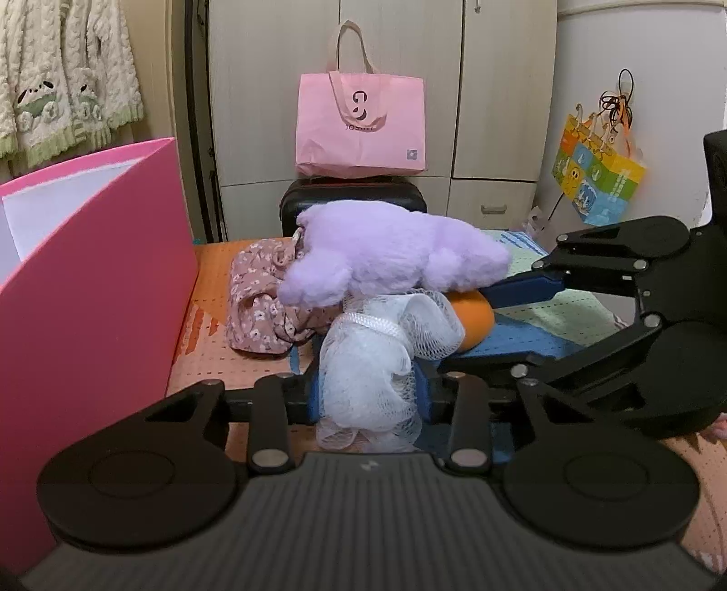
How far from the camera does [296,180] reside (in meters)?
0.87

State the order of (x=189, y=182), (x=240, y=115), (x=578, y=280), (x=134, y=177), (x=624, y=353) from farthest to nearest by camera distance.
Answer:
(x=189, y=182) > (x=240, y=115) > (x=578, y=280) > (x=134, y=177) > (x=624, y=353)

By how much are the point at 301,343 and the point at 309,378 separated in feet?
0.24

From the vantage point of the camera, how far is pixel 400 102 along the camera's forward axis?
0.74 meters

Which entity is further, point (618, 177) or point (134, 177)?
point (618, 177)

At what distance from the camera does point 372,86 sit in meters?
0.73

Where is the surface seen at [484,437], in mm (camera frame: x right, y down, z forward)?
(26, 35, 66)

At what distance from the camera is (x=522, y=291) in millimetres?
172

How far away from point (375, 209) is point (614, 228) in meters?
0.14

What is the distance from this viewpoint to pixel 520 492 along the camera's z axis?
4.6cm

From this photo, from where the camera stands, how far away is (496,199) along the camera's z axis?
3.453 feet

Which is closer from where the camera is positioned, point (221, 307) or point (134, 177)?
point (134, 177)

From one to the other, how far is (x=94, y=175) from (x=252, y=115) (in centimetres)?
71.3

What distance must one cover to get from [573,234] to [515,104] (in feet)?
3.06

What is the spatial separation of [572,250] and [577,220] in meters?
0.87

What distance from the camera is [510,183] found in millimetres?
1028

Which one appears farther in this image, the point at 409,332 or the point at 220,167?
the point at 220,167

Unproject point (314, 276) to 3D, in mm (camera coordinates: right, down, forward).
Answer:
(-19, -2, 122)

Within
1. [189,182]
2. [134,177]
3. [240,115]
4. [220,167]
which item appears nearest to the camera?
[134,177]

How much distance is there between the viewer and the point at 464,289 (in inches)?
5.99

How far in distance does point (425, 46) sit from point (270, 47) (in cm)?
41.3

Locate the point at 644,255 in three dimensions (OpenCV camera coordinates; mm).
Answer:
(138, -12, 126)

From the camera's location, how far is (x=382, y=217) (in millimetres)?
148
